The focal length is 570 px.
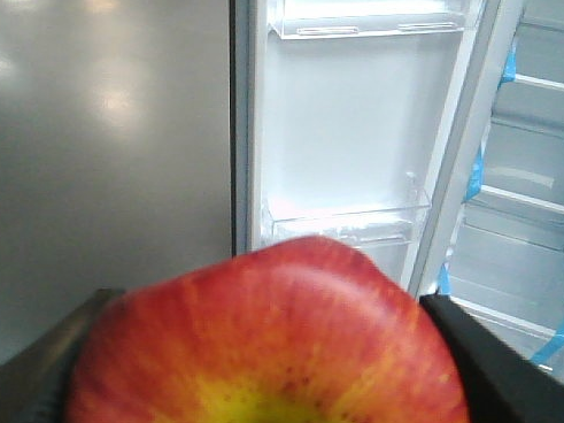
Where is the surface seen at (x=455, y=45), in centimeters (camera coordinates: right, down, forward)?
(24.6, -23.7, 80.5)

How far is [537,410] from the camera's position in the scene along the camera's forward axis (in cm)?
7.6

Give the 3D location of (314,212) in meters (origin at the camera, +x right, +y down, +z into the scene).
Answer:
(0.054, 0.001, 0.964)

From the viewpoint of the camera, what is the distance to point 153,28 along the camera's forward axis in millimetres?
3320

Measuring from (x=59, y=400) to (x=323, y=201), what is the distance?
897 millimetres

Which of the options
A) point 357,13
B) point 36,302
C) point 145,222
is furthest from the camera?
point 145,222

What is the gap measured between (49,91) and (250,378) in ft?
9.483

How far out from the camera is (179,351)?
84 millimetres

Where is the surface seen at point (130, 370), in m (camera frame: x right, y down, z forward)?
(-0.022, 0.023, 0.083)

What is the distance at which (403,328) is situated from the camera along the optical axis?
88 mm

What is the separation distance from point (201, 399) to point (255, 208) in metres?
0.841

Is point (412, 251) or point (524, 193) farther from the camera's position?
point (524, 193)

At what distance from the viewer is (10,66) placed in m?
2.867

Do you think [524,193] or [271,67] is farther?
[524,193]

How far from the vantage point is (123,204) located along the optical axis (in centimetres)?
207.6

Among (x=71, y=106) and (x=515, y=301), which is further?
(x=71, y=106)

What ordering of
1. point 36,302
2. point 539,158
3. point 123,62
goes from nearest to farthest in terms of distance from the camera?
1. point 539,158
2. point 36,302
3. point 123,62

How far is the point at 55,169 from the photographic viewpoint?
7.273ft

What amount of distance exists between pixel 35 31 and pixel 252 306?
3584 mm

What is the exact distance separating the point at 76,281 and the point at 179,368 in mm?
1823

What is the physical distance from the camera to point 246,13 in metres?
0.736

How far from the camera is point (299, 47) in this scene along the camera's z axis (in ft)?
2.559

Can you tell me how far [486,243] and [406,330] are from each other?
61.59 inches
